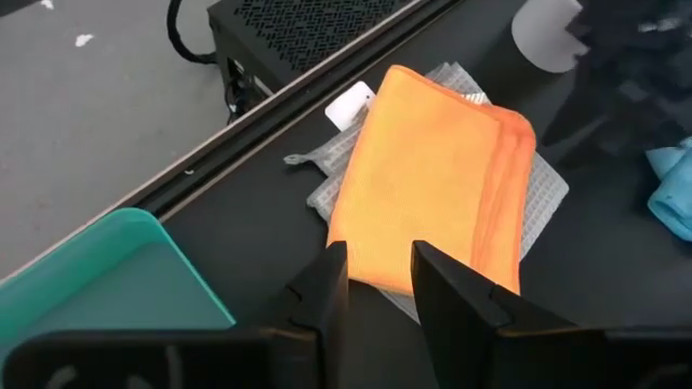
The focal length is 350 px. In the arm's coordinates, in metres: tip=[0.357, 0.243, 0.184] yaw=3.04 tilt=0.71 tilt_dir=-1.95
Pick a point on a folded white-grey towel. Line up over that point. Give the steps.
Folded white-grey towel: at (545, 199)
Where the gripper would land: (309, 292)
Offset right in the image: about 0.223 m
Offset up in the image: about 0.088 m
Image right, in the arm's axes = (cos(yaw), sin(yaw)) = (cos(3.04), sin(3.04)) = (-0.995, 0.101)
Image up, in the arm's axes = (-sin(yaw), cos(yaw)) = (-0.101, -0.995)
Move = offset right * image right + offset up * image up = 0.223 * (-0.995, 0.101) + 0.088 * (-0.101, -0.995) = (-0.231, -0.065) m
Target = tip + move = (0.357, 0.243) + (-0.231, -0.065) = (0.126, 0.178) m
Distance to move = sqrt((-0.231)^2 + (-0.065)^2) = 0.240 m
Lined up before the move (within 0.02 m)? 0.240 >= 0.02, so no
